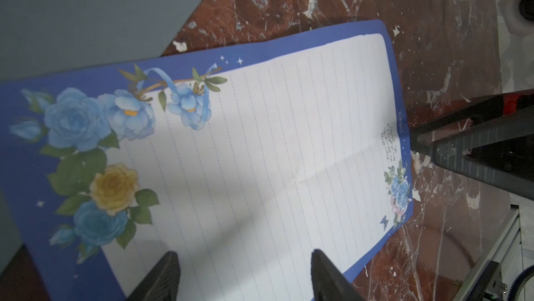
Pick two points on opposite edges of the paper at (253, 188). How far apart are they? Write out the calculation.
Physical span ≈ 27.7 cm
Edges: (20, 229), (410, 161)
Span in pixels = sqrt((410 - 20)^2 + (229 - 161)^2) = 396 px
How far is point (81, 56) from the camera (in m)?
0.08
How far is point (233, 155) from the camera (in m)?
0.12
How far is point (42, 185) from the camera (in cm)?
7.6
